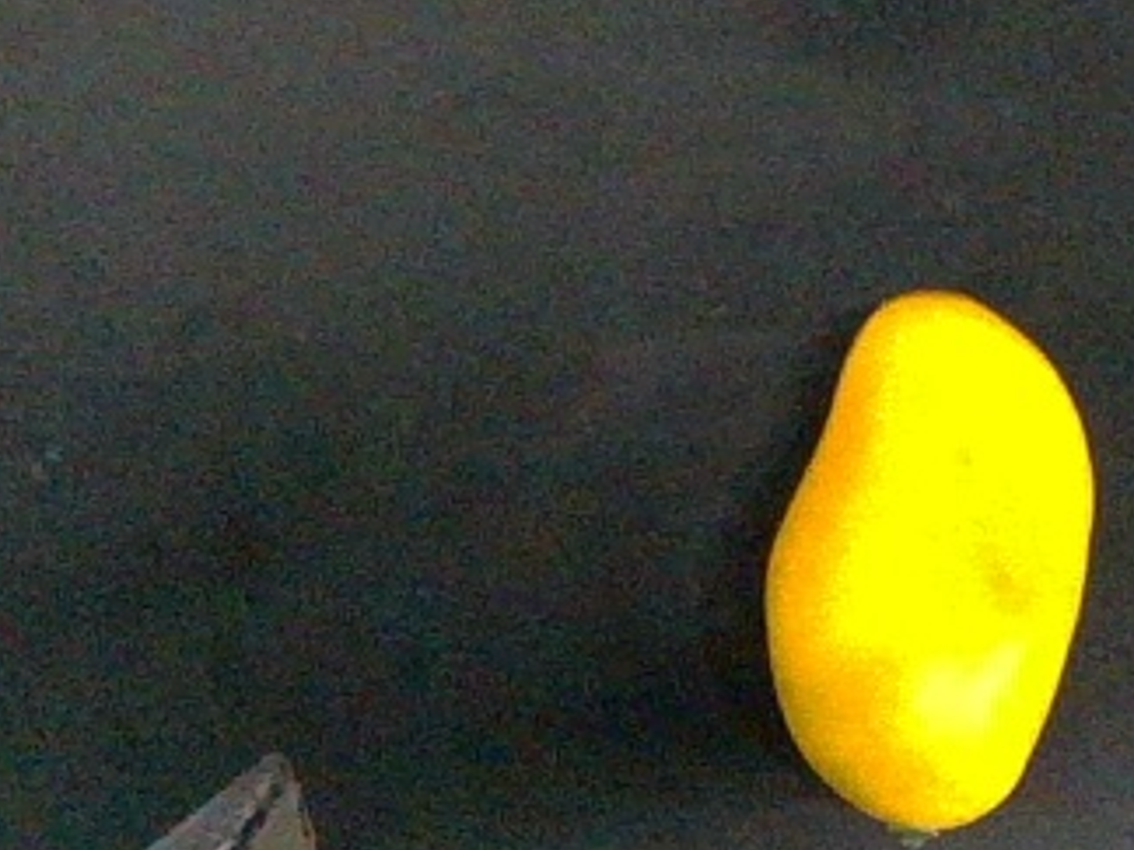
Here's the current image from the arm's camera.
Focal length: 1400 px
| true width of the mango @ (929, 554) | 6.3 cm |
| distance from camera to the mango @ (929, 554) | 26.8 cm |
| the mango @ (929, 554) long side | 10.7 cm |
